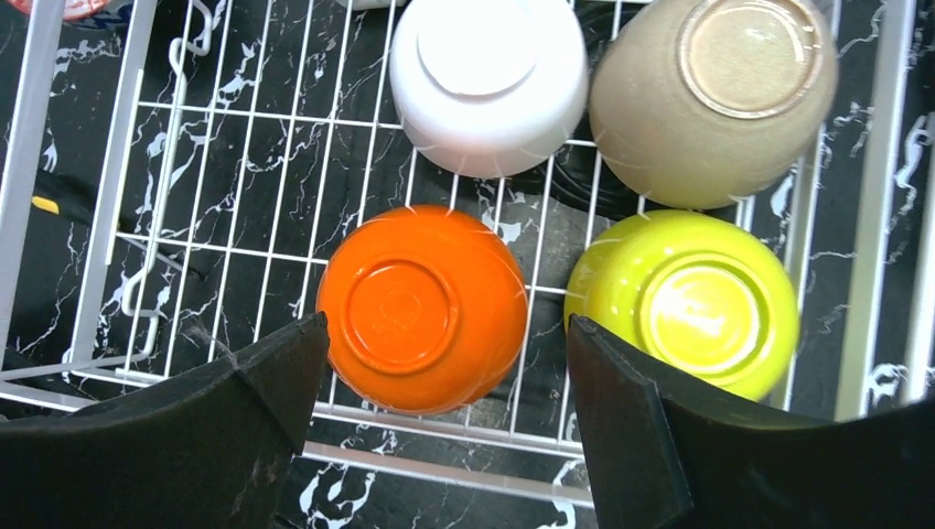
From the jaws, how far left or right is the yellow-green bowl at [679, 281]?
10.3 cm right

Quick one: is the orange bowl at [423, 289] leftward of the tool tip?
yes

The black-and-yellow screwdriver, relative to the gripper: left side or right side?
left

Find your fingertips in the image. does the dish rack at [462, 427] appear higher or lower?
lower

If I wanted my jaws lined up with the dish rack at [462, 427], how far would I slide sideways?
0.5 cm right

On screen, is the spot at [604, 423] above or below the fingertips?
below

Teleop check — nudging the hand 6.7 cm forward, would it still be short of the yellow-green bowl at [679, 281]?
no

